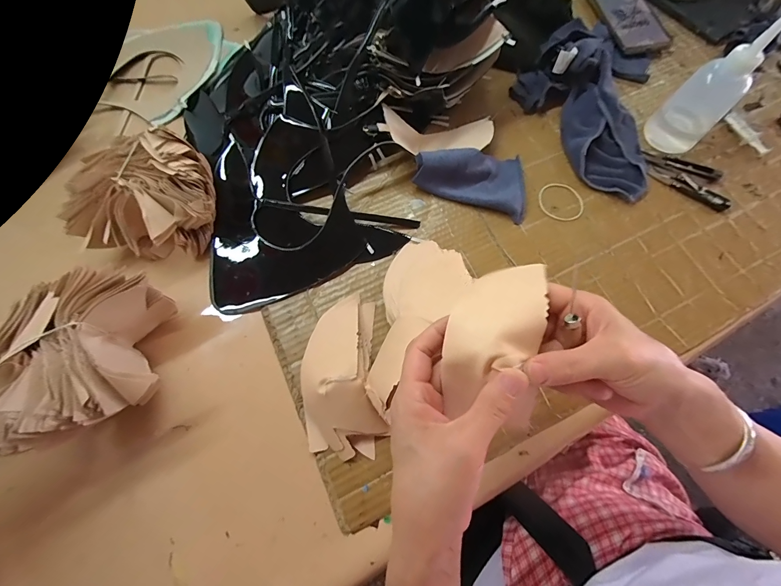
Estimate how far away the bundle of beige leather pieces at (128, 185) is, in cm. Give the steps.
Edge pixels: (59, 214), (215, 214)
True size: about 18.2 cm
Apparent size = 215 - 59 = 156 px
Focal length: about 340 px
Depth = focal length * true size / apparent size = 340 * 18.2 / 156 = 39.7 cm
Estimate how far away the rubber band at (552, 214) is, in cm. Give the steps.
Edge pixels: (537, 202), (583, 202)
True size: about 5.9 cm
Apparent size = 583 - 537 = 46 px
Depth = focal length * true size / apparent size = 340 * 5.9 / 46 = 43.6 cm
